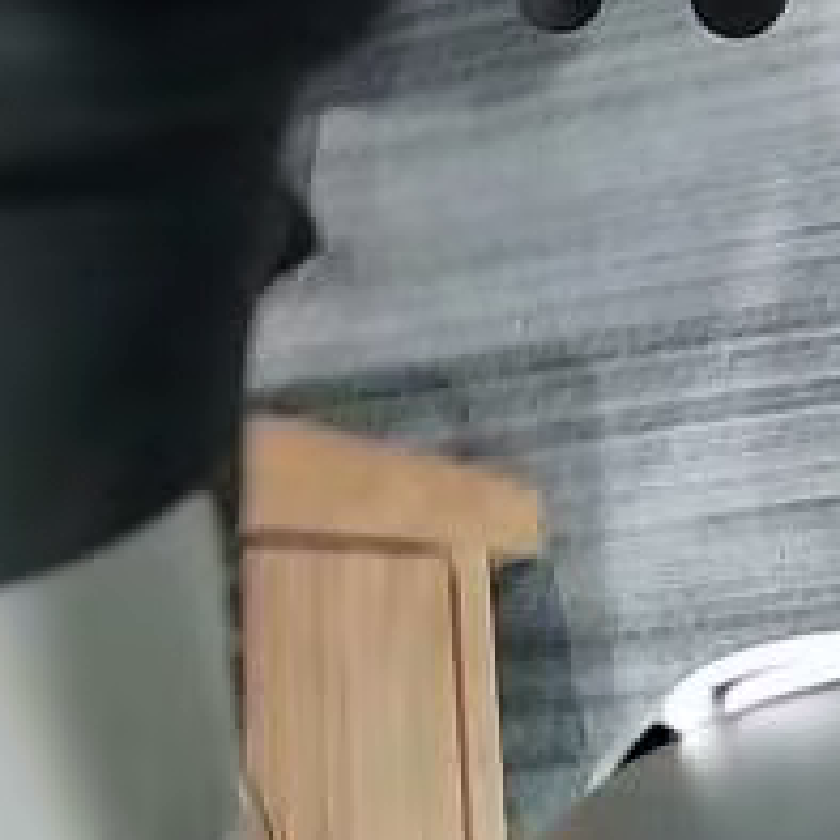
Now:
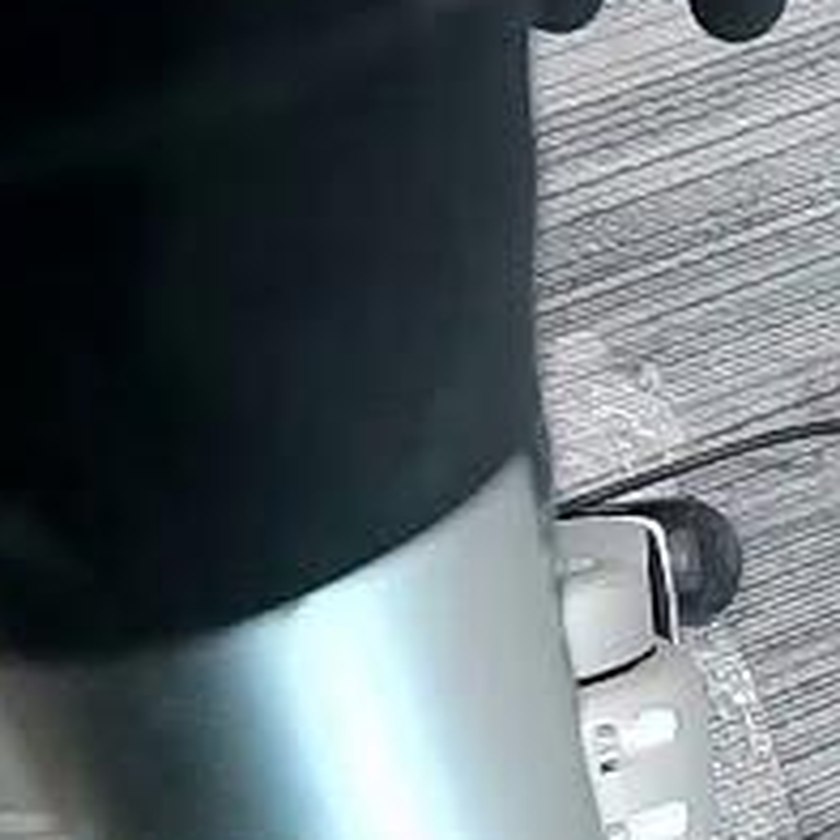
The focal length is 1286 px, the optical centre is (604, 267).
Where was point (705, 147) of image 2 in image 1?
out of view
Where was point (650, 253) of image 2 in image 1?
out of view
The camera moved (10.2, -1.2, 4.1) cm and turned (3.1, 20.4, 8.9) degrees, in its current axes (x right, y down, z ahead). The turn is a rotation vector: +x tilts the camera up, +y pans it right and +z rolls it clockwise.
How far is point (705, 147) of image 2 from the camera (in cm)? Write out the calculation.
Same point in image 1: out of view, so can't triangulate
Depth by eye ≈ 70.6 cm
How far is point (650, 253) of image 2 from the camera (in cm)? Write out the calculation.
Same point in image 1: out of view, so can't triangulate
Depth by eye ≈ 69.0 cm
